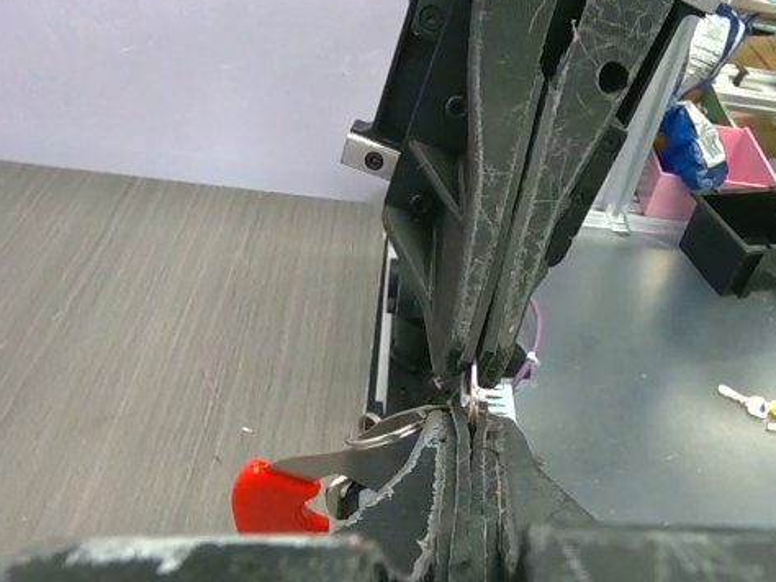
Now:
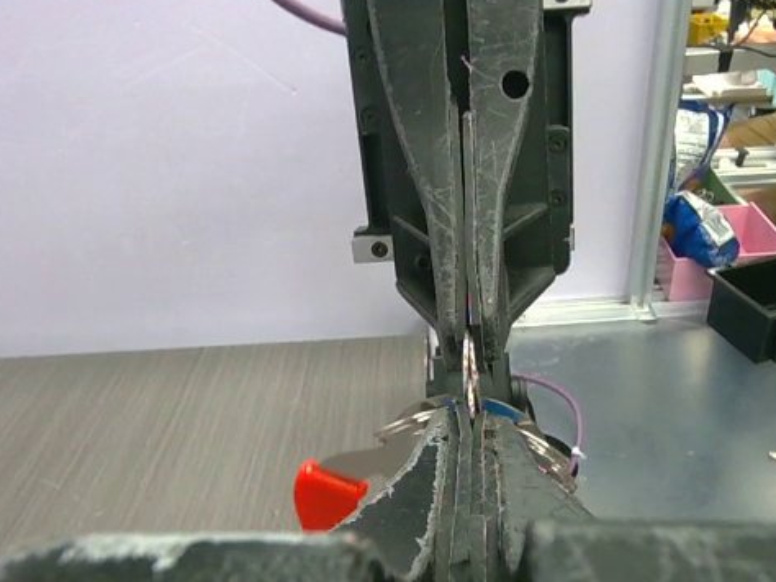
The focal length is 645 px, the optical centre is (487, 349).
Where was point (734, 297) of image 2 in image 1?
[714, 224]
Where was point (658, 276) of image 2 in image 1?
[639, 187]
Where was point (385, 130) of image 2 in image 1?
moved
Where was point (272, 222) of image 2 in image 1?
[232, 45]
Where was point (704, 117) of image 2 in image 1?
[725, 22]
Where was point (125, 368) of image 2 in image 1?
[41, 184]
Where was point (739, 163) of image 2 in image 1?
[736, 82]
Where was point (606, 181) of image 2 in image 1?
hidden
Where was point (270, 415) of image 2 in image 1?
[208, 266]
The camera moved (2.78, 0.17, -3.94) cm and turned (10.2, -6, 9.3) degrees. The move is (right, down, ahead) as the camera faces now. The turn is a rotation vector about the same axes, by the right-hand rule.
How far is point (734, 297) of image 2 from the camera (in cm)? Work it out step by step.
In image 1: (714, 224)
Lens distortion: small
Without the rotation = (714, 224) rotated by (-10.2, 6, -9.3) degrees = (772, 296)
Disparity in x = 772 - 734 = 38 px
Pixels from centre = 772 - 487 = 285 px
Depth = (focal length · move right - pixels from centre · move ahead) / disparity = (645 · 2.78 - 285 · (-3.94)) / 38 = (1793.1 - (-1122.9)) / 38 = 2916 / 38 = 76.7 cm
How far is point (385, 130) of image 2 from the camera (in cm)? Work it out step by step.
In image 1: it moved, so can't triangulate
Estimated depth ≈ 20.0 cm
